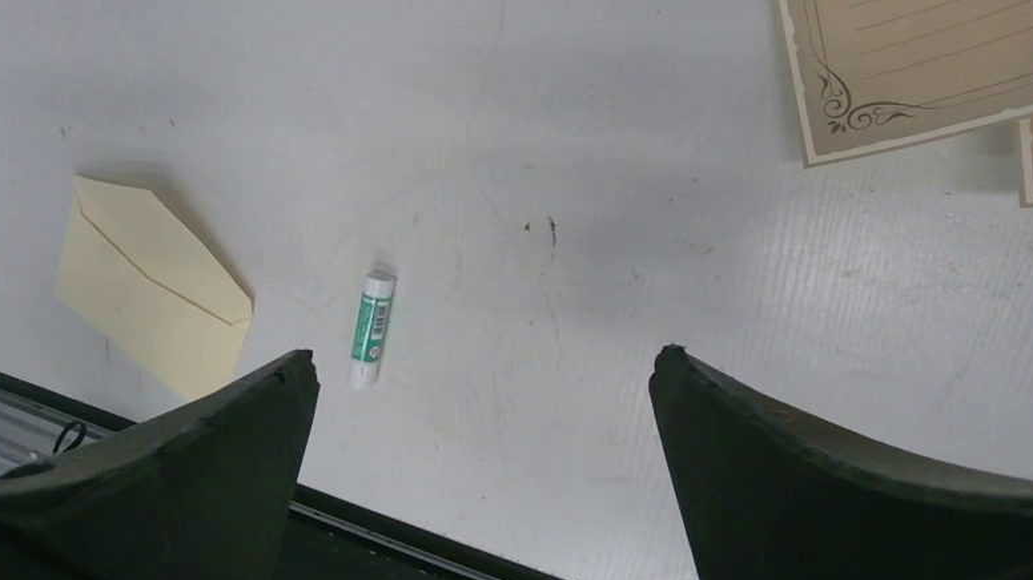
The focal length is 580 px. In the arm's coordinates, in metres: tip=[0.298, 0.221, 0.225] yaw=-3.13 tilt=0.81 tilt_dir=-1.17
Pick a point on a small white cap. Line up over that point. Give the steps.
Small white cap: pixel (364, 371)
Spot straight below the gripper: (616, 272)
Offset right in the image ≈ -0.169 m
Offset up in the image ≈ -0.074 m
Image right, in the arm's axes = (cos(yaw), sin(yaw)) = (cos(-3.13), sin(-3.13)) = (-1.000, -0.012)
Image up, in the arm's axes = (-sin(yaw), cos(yaw)) = (0.012, -1.000)
Move = offset right · image right + offset up · image up = -0.169 · (-1.000, -0.012) + (-0.074) · (0.012, -1.000) = (0.168, 0.076) m
Goal = tip + move = (0.298, 0.221) + (0.168, 0.076) = (0.466, 0.297) m
Distance to move = √(0.168² + 0.076²) = 0.184 m
Lined up before the move (within 0.02 m)? 0.184 ≥ 0.02, so no
